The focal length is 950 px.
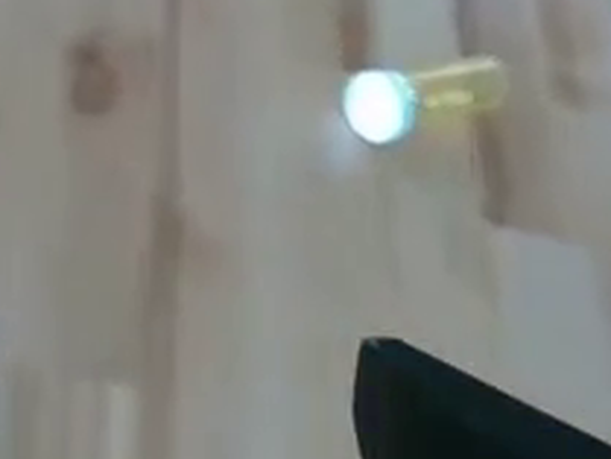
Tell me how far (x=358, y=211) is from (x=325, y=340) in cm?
5.6

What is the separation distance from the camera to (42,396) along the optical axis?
0.268 m

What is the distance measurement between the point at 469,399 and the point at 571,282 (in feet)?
1.003

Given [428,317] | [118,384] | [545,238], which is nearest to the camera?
[118,384]

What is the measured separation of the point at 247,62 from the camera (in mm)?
366

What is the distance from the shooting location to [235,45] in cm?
36.8

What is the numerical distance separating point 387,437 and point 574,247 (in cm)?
31.0

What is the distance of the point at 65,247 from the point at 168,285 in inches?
1.39

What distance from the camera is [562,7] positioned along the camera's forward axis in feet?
1.546

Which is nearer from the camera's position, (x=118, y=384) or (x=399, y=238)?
(x=118, y=384)

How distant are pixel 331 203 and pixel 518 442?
0.886 ft

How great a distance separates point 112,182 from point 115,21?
0.231 ft

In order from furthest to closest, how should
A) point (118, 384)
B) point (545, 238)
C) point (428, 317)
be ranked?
point (545, 238) → point (428, 317) → point (118, 384)

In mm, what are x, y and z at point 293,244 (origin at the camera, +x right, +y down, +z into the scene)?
(-5, 5, 336)

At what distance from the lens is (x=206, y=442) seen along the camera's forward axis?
0.286 m

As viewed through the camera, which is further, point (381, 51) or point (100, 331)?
point (381, 51)

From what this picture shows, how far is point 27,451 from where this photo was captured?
0.258m

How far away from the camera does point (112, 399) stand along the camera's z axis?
27.8 centimetres

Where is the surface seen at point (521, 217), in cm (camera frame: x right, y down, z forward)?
(8.1, -0.5, 39.2)

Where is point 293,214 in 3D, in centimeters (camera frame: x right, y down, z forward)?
(-0.6, -0.5, 34.2)

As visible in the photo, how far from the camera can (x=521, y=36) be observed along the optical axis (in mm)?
447

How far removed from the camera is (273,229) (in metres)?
0.334

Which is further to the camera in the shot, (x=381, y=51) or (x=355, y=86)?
(x=381, y=51)
